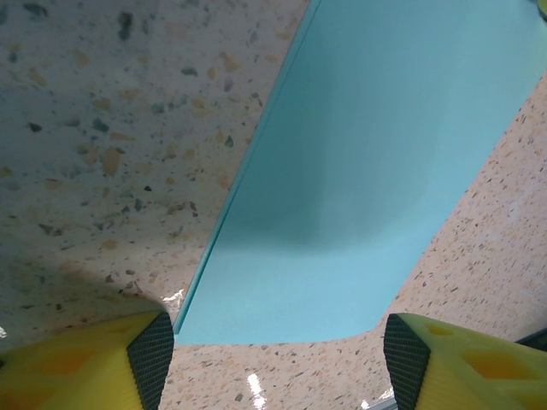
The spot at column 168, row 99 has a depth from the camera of 6.4cm.
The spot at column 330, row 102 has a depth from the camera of 8.1cm.
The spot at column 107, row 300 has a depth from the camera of 8.0cm.
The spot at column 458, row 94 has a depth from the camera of 10.1cm.
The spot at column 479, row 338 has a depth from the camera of 7.2cm.
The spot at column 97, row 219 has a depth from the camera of 6.9cm.
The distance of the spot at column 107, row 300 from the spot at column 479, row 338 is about 8.6cm.
